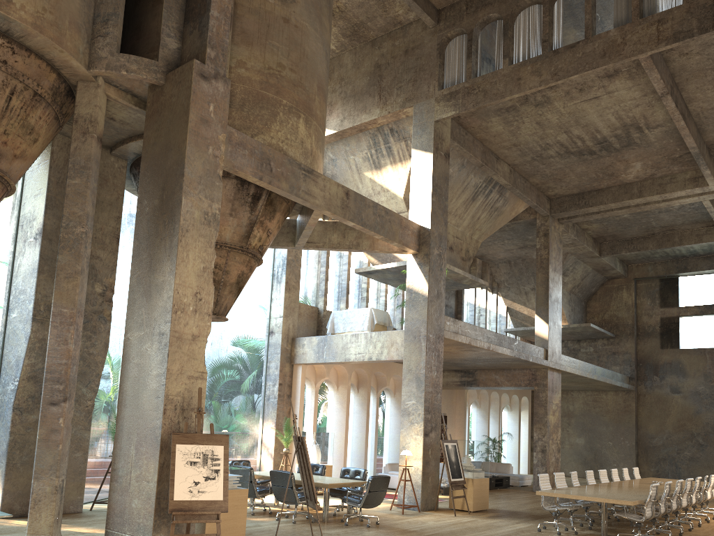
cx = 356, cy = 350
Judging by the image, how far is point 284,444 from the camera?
15646 mm

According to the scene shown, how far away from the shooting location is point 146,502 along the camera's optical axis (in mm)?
7578

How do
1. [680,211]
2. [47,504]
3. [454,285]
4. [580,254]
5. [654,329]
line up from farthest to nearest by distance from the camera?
[654,329] > [580,254] > [680,211] > [454,285] > [47,504]

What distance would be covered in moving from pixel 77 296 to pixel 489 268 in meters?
20.5

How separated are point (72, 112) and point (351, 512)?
818 cm

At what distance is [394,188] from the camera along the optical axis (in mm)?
16342

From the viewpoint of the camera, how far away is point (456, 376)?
21.2 metres

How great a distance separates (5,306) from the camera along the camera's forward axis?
34.1 m

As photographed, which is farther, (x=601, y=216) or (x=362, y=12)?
(x=601, y=216)

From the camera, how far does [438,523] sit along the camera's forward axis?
37.8ft

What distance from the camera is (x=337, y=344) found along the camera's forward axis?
1564 cm

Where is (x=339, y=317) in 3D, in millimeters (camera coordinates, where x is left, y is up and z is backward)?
(481, 893, -16578)

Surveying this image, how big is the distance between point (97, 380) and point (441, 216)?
26.9ft

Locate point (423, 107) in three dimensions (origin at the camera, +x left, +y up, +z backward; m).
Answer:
(-1.56, 5.71, -14.36)

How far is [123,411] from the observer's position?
8.17m

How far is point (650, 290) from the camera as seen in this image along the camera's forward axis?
26.6 metres

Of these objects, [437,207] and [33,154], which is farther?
[437,207]

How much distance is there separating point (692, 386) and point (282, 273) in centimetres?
1821

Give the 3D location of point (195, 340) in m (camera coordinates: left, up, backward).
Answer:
(2.11, 0.13, -8.01)

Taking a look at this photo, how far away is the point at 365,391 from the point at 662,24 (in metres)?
11.7

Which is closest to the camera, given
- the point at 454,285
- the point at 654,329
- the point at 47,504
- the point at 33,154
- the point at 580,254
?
the point at 47,504

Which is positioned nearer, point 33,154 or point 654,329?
point 33,154

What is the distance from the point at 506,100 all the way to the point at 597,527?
9571mm
